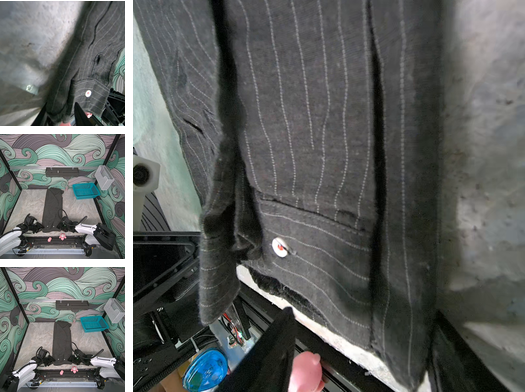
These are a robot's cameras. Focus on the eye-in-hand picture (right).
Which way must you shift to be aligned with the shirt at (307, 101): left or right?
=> left
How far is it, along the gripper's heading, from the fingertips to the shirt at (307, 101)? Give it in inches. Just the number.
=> 0.9
